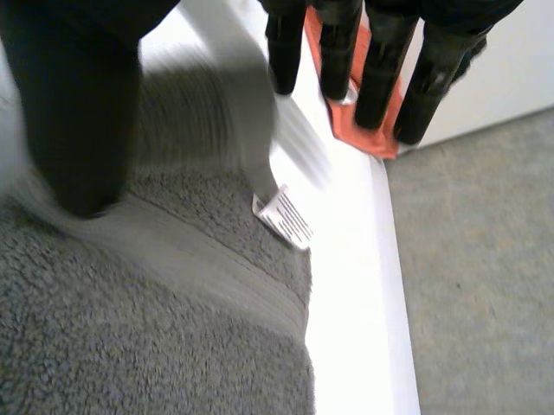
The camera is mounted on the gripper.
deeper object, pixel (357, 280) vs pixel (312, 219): Pixel (357, 280)
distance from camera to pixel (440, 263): 0.675 m
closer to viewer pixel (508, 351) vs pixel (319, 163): Pixel (319, 163)
